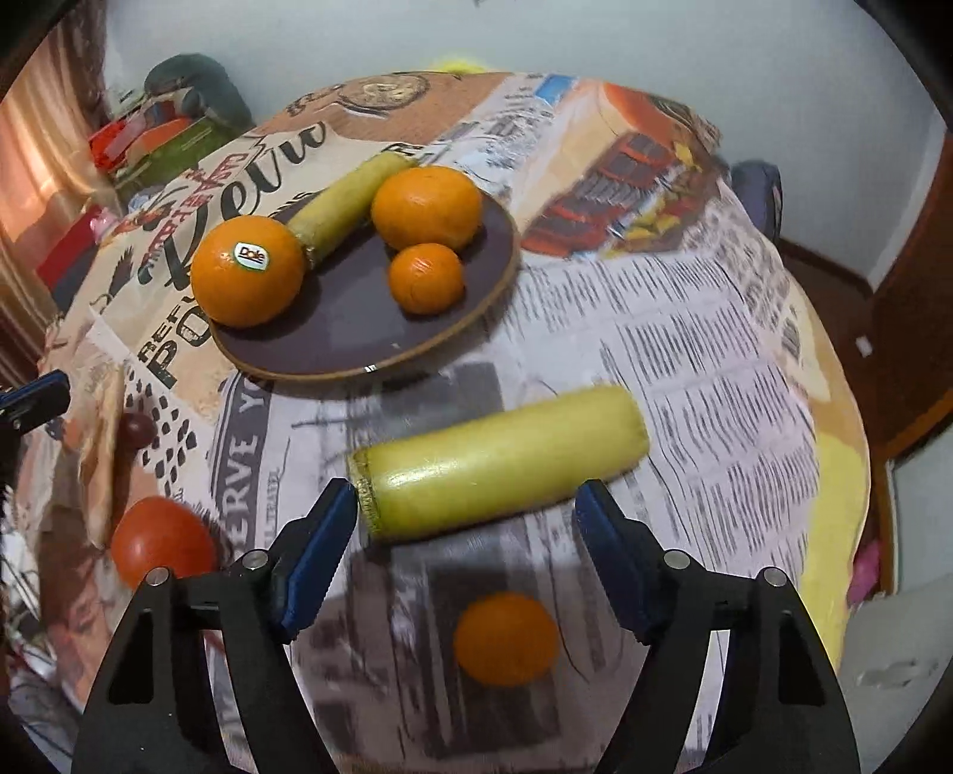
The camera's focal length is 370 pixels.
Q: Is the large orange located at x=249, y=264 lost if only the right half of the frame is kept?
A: Yes
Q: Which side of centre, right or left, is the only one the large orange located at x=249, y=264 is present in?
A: Left
